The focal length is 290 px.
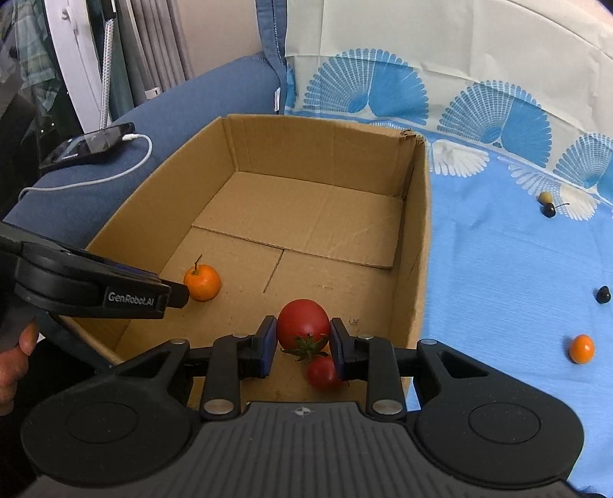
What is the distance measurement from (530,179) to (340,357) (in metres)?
0.584

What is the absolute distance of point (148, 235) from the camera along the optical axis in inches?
11.46

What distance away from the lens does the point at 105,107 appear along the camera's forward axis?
54.3 cm

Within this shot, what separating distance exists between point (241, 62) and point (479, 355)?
702 mm

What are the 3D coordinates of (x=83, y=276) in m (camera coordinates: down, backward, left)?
(0.007, -0.087, 0.086)

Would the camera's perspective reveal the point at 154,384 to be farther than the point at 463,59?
No

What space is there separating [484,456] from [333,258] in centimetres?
28.7

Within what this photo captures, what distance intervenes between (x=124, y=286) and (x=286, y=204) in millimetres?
294

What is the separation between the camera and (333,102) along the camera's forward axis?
1.840 feet

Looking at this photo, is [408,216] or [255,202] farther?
[255,202]

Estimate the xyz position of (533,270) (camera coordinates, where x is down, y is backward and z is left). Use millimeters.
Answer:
(19, -311, -326)

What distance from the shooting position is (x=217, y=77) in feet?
1.515

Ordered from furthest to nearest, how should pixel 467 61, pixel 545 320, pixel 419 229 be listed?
pixel 467 61 → pixel 545 320 → pixel 419 229

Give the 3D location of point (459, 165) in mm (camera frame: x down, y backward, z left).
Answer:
(-173, -465, -293)

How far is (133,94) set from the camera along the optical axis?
0.644 m

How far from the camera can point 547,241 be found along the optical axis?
1.110ft

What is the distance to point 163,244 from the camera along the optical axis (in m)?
0.318

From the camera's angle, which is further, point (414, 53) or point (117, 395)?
point (414, 53)

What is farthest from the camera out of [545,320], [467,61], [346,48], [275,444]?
[346,48]

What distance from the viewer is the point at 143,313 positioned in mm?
117

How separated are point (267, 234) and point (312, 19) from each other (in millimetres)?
496

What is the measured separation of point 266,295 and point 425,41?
0.556 metres

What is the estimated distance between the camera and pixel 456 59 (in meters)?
0.405
